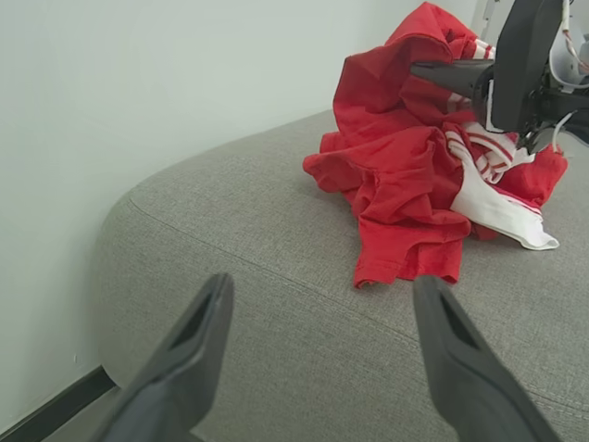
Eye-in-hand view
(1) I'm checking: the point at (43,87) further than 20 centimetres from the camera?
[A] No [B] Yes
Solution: [B] Yes
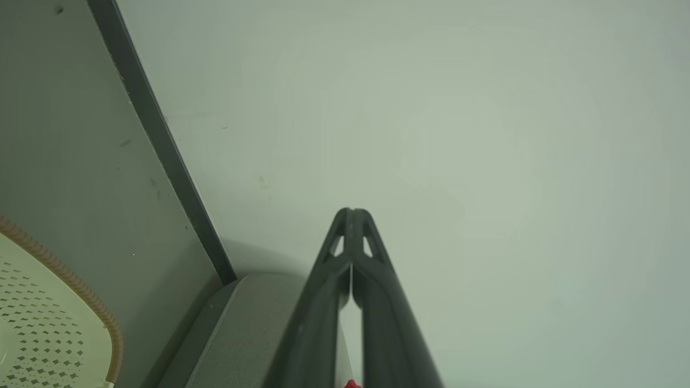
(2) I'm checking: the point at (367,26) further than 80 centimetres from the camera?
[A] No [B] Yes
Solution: [A] No
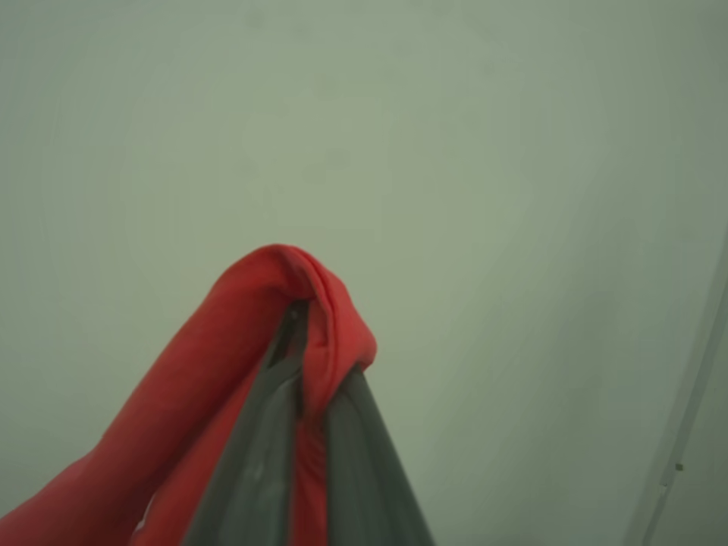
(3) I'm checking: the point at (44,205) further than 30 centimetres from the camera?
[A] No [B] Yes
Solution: [B] Yes
